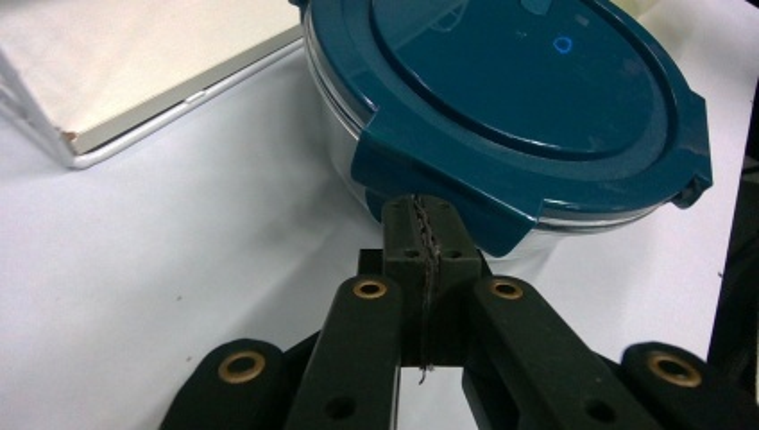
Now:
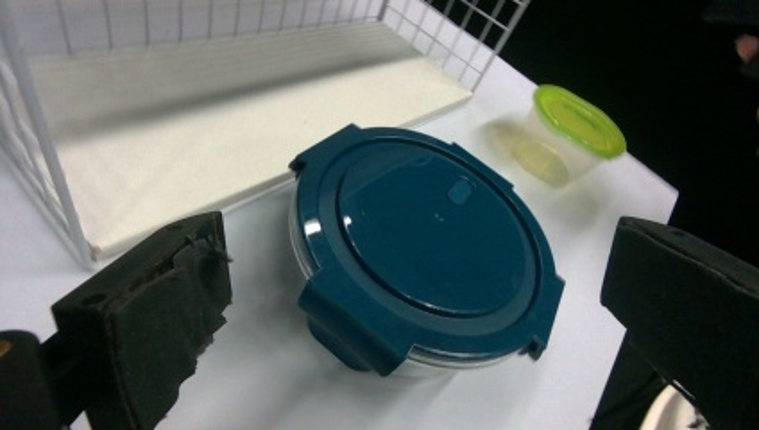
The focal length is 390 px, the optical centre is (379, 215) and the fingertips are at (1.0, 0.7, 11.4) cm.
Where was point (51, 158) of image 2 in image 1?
out of view
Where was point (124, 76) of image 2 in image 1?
out of view
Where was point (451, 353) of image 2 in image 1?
[595, 207]
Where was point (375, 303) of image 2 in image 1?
[467, 149]
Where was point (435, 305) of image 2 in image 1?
[552, 144]
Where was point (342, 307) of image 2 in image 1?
[421, 156]
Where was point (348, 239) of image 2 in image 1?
[402, 68]
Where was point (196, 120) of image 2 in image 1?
out of view
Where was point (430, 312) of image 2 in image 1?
[546, 156]
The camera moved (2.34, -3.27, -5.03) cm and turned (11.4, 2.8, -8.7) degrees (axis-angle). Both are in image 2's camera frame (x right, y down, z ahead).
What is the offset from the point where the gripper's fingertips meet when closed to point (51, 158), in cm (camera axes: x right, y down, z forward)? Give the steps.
Same point in image 1: out of view, so can't triangulate
Depth by eye ~ 13.6 cm
Right of the camera ~ -11.6 cm
Down from the camera ~ -2.0 cm
From the fingertips = (right, down, depth) - fingertips = (-11.6, -2.0, 13.6) - (1.0, 0.7, 11.4) = (-12.6, -2.7, 2.2) cm
Would closing now pinch that exact spot? no
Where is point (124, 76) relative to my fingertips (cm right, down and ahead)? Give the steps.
Same point in image 1: out of view, so can't triangulate
Depth by eye ~ 26.9 cm
Right of the camera ~ -17.8 cm
Down from the camera ~ -9.7 cm
From the fingertips = (right, down, depth) - fingertips = (-17.8, -9.7, 26.9) - (1.0, 0.7, 11.4) = (-18.8, -10.4, 15.5) cm
Would closing now pinch that exact spot? no
